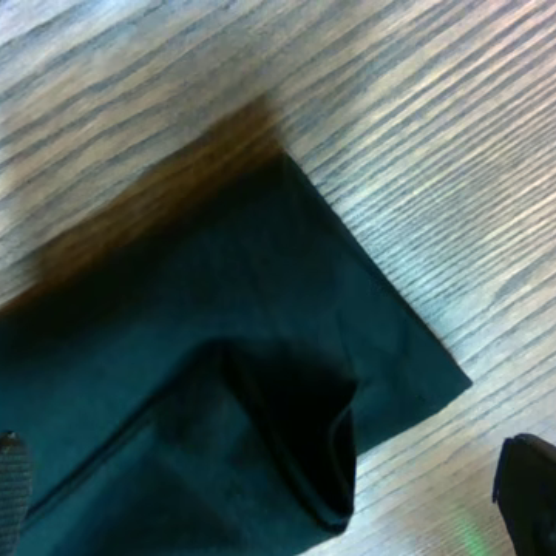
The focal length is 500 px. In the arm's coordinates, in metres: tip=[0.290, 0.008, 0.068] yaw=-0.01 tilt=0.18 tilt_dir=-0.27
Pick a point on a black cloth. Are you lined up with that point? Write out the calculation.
Black cloth: at (196, 380)
Spot straight below the gripper: (224, 284)
Gap right in the image ≈ -0.011 m
Gap up in the image ≈ -0.037 m
Image right, in the arm's axes = (cos(yaw), sin(yaw)) = (cos(-0.01), sin(-0.01)) = (1.000, -0.010)
Image up, in the arm's axes = (-sin(yaw), cos(yaw)) = (0.010, 1.000)
Move = gap right × image right + gap up × image up = -0.011 × (1.000, -0.010) + (-0.037) × (0.010, 1.000) = (-0.011, -0.037) m
New position = tip + move = (0.290, 0.008) + (-0.011, -0.037) = (0.279, -0.029) m
Length of the move = √((-0.011)² + (-0.037)²) = 0.039 m
Lined up (within 0.02 m)? 0.039 ≥ 0.02, so no
